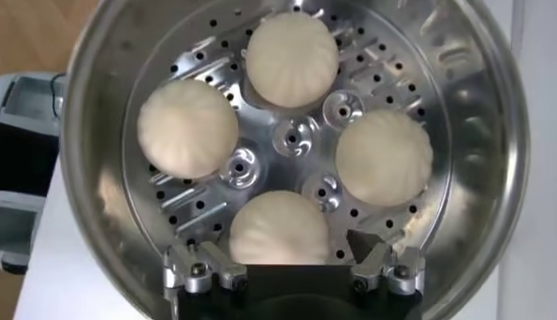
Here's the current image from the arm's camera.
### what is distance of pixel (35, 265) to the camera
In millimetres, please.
371 millimetres.

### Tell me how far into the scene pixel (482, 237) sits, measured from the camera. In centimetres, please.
19.7 centimetres.

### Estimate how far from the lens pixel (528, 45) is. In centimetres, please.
45.8 centimetres.

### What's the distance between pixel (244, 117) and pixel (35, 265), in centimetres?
33.4 centimetres.

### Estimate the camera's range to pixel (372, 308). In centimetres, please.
13.7 centimetres.

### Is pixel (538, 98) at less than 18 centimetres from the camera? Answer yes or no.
No.

